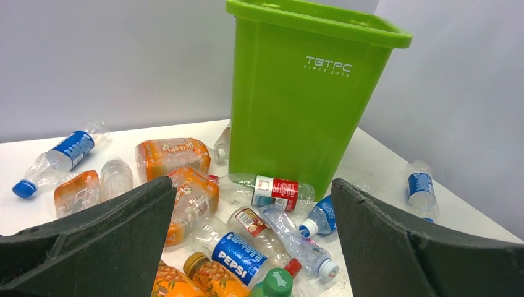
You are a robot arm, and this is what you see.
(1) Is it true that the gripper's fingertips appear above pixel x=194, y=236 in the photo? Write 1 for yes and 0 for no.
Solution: 1
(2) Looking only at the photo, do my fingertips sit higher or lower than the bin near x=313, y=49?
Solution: Lower
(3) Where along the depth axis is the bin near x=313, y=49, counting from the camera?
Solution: Approximately 422 mm
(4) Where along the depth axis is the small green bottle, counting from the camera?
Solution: Approximately 279 mm
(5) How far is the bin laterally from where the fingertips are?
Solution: Right by 85 mm
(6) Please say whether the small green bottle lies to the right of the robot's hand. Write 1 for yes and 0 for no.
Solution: 1
